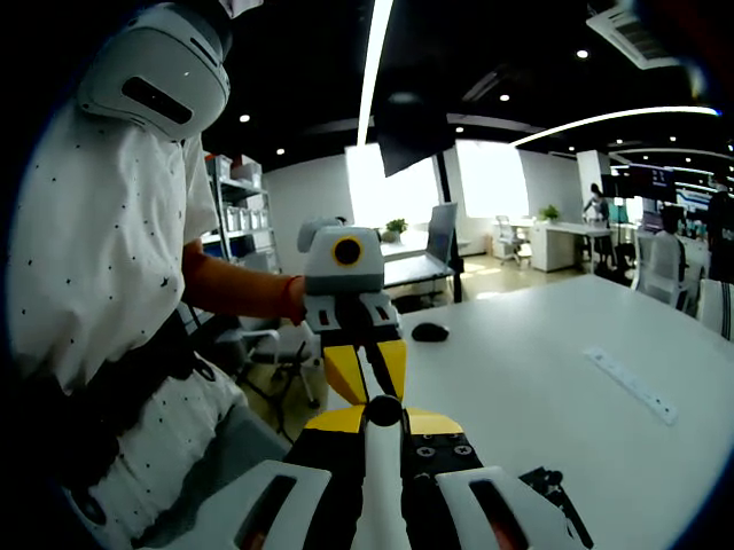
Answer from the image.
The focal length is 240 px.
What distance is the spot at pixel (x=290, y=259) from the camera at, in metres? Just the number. 4.278
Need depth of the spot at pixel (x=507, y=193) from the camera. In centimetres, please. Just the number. 422.9
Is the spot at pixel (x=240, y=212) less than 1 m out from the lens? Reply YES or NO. NO
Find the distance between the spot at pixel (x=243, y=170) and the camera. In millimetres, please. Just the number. 2278
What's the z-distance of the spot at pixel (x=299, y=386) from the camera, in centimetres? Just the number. 161.3
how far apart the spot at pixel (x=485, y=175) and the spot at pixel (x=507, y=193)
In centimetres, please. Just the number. 59.4
